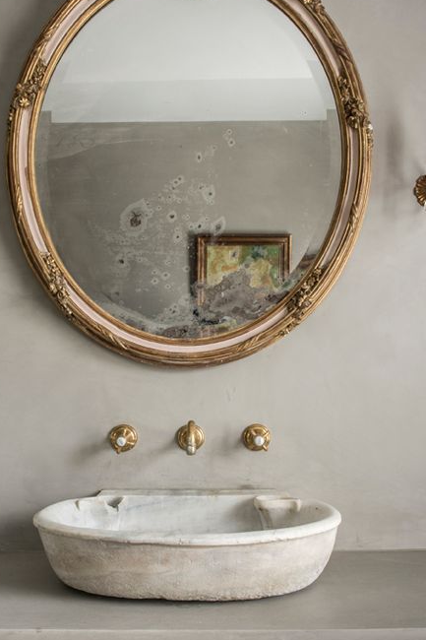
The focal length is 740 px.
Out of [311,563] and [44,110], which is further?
[44,110]

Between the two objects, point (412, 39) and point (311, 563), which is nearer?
point (311, 563)

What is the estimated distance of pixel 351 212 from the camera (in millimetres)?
1562

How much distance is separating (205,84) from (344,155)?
33 cm

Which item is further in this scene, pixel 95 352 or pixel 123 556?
pixel 95 352

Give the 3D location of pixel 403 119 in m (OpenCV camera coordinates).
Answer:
(0.41, -0.43, 1.61)

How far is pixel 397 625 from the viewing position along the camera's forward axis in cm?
113

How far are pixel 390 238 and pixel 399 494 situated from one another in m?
0.55

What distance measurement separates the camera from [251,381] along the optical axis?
1.58 metres

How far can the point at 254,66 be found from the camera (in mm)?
1580

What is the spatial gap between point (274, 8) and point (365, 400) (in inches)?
33.4

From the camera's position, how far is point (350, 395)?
5.22ft

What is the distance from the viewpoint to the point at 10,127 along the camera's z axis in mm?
1543

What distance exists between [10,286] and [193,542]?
28.7 inches

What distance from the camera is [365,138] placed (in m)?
1.57

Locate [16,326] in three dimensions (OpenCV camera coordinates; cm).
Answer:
(-42, 1, 158)

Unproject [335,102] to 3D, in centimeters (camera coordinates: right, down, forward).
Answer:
(26, -45, 158)

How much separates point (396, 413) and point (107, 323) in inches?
25.6

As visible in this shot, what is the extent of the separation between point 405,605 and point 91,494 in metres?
0.68

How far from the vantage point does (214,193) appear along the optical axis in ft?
5.14

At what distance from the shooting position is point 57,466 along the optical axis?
1.56 m
